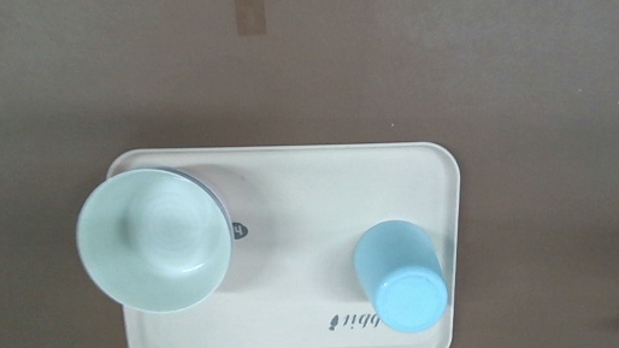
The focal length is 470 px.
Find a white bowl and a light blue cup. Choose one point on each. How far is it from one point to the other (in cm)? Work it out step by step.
White bowl: at (154, 235), depth ≈ 40.1 cm
Light blue cup: at (398, 269), depth ≈ 34.6 cm
Offset across the image ≈ 20.1 cm
Depth offset = 40.1 - 34.6 = 5.5 cm
Straight-line distance = √(offset across the image² + depth offset²) = √(20.1² + 5.5²) = 20.8 cm
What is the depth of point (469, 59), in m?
0.391
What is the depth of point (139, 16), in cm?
37.6
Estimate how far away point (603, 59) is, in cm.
39.4
